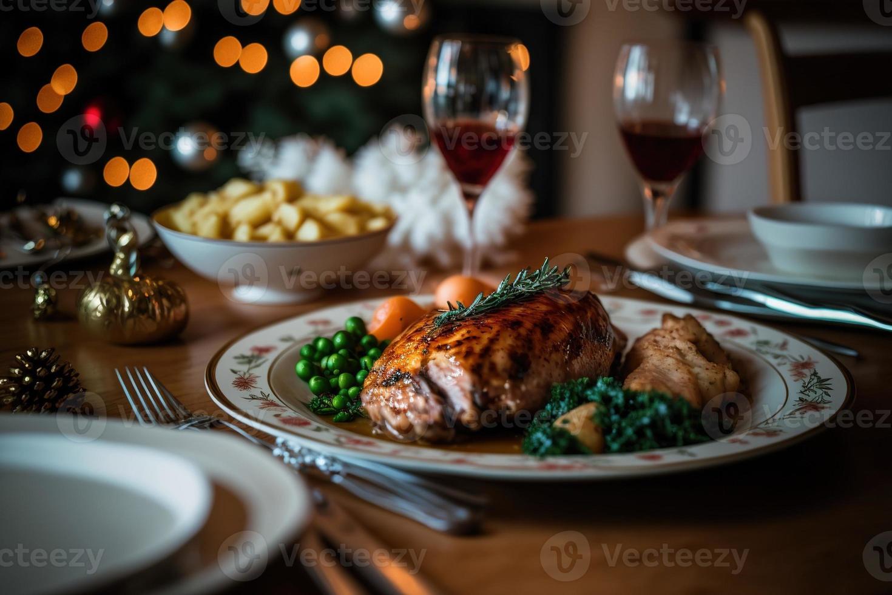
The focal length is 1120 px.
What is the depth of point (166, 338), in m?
0.750
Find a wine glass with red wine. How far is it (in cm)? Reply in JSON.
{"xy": [476, 112], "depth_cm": 83.0}
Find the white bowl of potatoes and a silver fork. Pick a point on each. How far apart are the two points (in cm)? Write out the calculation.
White bowl of potatoes: pixel (273, 239), depth ≈ 82.3 cm
Silver fork: pixel (318, 463), depth ≈ 55.6 cm
Offset across the image ≈ 14.0 cm
Depth offset = 82.3 - 55.6 = 26.7 cm
Total distance = √(offset across the image² + depth offset²) = √(14.0² + 26.7²) = 30.1 cm
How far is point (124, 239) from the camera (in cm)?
75.3
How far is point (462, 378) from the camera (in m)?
0.599
